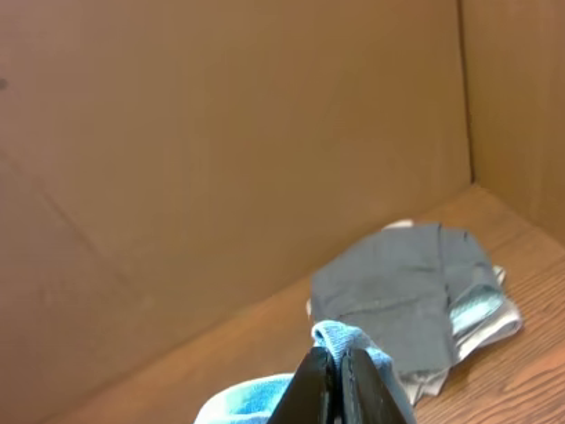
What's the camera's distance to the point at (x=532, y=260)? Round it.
73 cm.

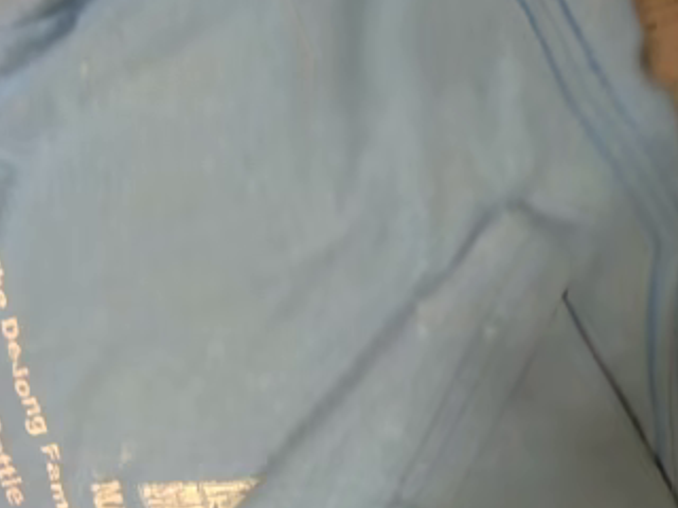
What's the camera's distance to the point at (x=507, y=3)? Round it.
18 cm.

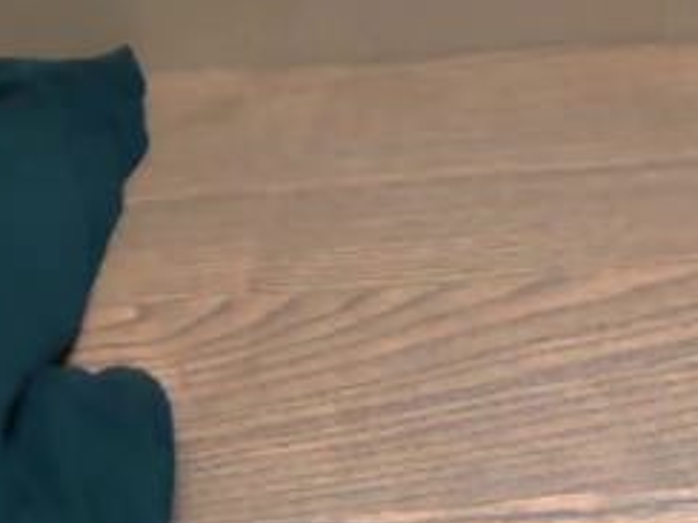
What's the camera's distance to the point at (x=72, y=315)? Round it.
39 cm.

